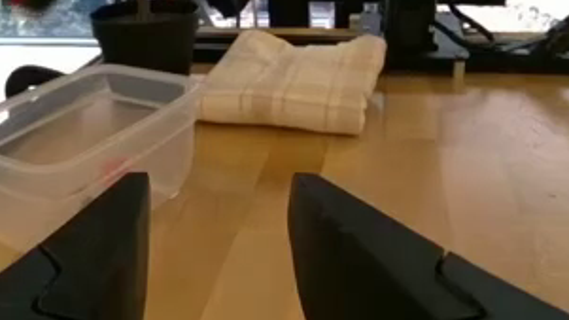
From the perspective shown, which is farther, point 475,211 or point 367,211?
point 475,211

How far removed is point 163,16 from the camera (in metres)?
0.635

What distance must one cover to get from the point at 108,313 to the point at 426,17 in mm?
721

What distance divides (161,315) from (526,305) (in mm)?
316

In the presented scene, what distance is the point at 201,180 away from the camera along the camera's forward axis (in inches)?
19.89

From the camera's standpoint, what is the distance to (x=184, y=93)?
45.2 centimetres

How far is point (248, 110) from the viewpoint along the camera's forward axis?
584 mm

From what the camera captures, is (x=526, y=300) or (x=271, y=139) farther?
(x=271, y=139)

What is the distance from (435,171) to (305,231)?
443 millimetres

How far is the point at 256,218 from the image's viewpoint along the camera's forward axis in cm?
45.8

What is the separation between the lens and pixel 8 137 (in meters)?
0.429

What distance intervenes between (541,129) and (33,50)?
129.70 inches

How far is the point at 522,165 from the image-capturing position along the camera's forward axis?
1.772 ft

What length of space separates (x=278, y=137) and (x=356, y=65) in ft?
0.399

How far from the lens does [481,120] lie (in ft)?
2.044

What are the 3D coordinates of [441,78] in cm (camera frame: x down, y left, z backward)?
(-9.3, -17.2, -72.7)

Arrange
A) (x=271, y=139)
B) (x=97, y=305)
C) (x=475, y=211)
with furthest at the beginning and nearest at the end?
(x=271, y=139) > (x=475, y=211) > (x=97, y=305)

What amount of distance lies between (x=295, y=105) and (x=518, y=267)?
236 mm

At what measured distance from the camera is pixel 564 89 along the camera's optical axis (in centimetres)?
69.6

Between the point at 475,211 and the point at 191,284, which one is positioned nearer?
the point at 191,284

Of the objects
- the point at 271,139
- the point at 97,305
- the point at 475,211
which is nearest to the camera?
the point at 97,305

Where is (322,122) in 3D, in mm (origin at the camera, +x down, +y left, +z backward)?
(-35, -32, -574)

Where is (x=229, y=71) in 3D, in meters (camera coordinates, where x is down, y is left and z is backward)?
(-0.092, 0.058, -0.631)
